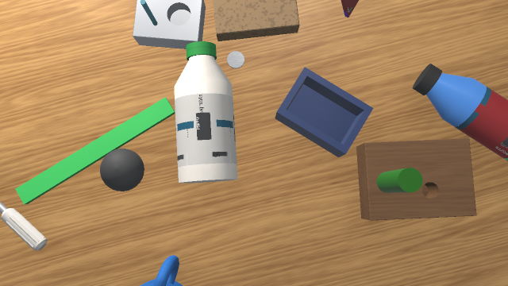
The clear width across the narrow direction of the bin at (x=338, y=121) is 40 millimetres.
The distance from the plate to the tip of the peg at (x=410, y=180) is 67 millimetres.
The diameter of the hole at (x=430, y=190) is 16 millimetres.
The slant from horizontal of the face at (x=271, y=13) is 0°.
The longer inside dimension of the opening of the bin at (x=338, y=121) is 65 millimetres.
